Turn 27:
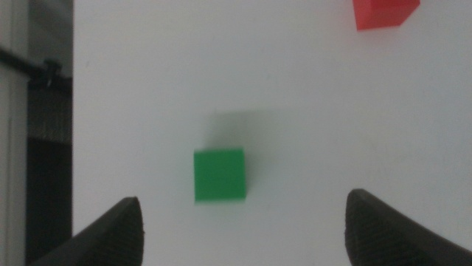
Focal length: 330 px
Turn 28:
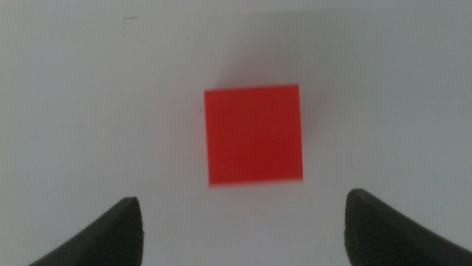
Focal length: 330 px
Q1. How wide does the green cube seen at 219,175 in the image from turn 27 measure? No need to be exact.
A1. about 5 cm

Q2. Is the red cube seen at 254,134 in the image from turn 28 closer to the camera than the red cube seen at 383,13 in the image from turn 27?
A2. yes

